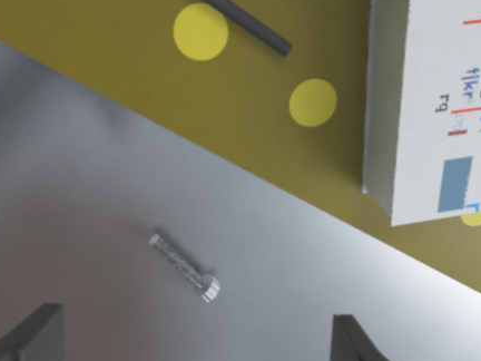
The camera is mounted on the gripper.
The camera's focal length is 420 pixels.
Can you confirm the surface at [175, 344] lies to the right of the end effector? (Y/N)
N
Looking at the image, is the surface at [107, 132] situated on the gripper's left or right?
left
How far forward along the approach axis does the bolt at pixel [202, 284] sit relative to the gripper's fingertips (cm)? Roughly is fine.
10 cm
